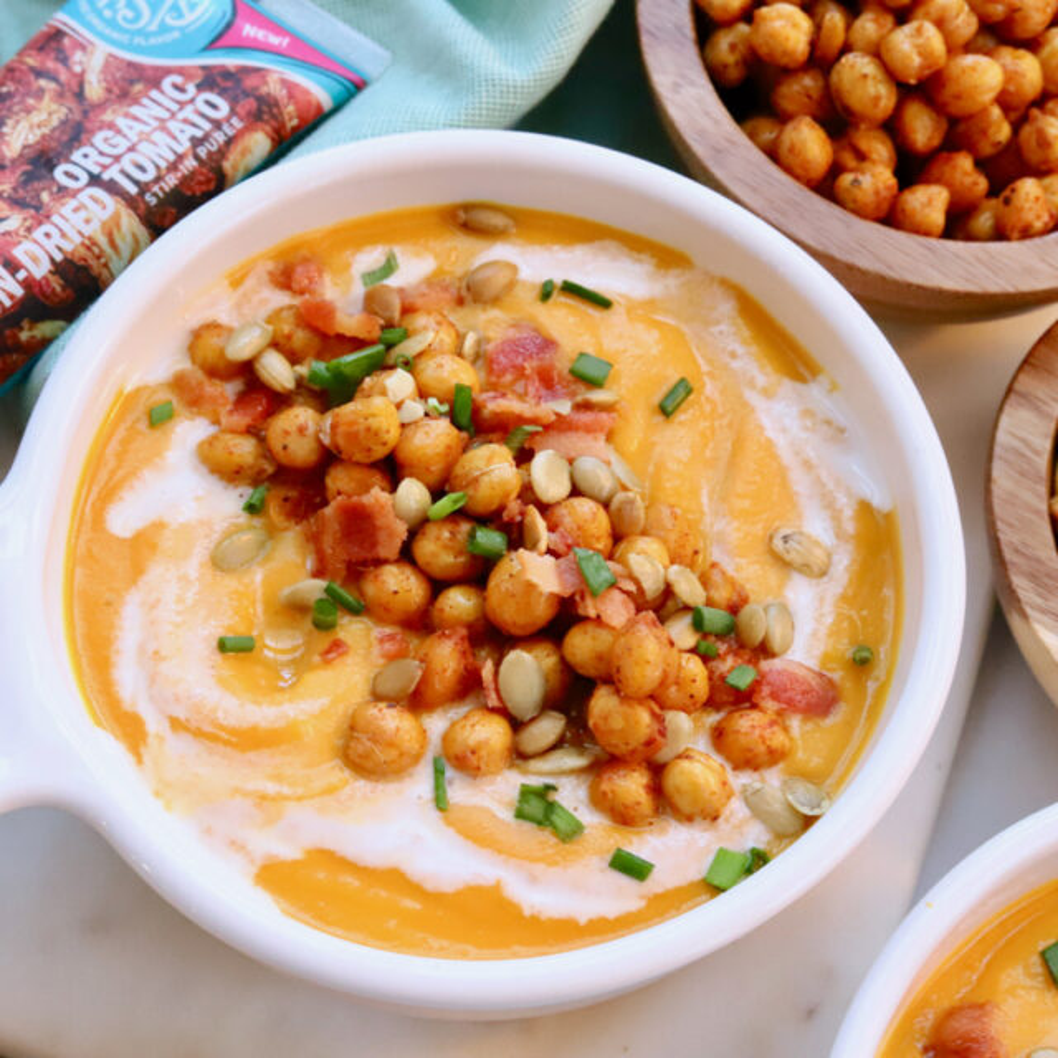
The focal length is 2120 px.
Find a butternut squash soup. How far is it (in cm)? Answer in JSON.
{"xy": [485, 581], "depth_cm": 29.8}
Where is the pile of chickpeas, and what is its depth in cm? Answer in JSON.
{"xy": [495, 599], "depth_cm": 28.7}
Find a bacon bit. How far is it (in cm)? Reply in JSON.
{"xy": [356, 533], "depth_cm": 29.1}
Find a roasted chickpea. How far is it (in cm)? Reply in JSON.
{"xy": [384, 739], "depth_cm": 27.6}
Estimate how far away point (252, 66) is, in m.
0.338
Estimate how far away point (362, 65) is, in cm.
34.6
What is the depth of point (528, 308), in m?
0.311
